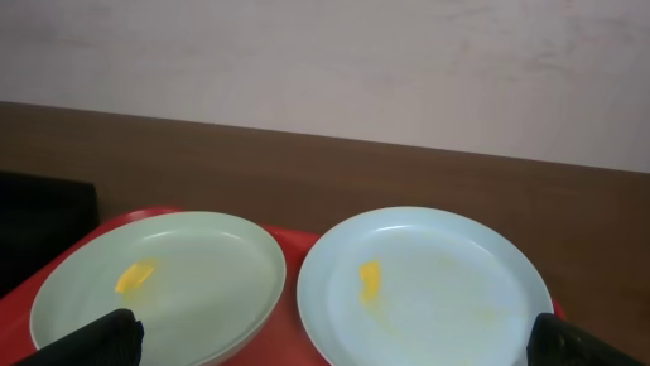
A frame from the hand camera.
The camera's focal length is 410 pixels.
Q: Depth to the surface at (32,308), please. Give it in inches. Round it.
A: ~12 in
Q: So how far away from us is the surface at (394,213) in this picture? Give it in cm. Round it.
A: ~39 cm
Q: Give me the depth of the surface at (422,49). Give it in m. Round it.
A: ~0.56 m
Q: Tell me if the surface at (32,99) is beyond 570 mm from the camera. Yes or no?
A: yes
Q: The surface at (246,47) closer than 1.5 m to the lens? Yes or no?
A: yes
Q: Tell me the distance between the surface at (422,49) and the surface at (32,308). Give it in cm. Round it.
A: ~51 cm
